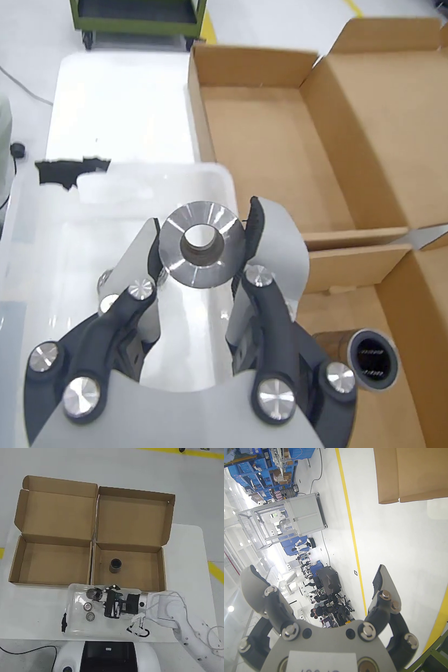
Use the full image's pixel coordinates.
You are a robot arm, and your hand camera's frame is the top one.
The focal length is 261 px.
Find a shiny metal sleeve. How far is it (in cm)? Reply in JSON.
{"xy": [202, 274], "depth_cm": 11.3}
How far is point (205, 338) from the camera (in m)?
0.276
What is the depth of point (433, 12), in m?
2.292
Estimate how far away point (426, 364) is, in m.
0.247
